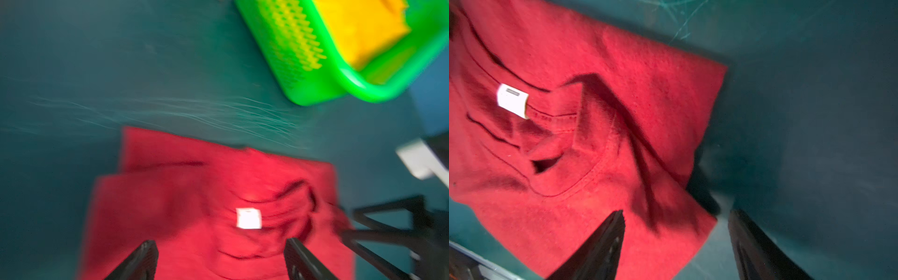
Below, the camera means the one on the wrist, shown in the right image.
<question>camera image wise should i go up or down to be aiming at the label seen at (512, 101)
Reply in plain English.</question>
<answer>Up.</answer>
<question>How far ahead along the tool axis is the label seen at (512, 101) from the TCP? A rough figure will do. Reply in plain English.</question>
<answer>I'd say 0.06 m.</answer>
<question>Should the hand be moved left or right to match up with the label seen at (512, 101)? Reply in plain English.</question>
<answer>For the label seen at (512, 101), it's left.</answer>
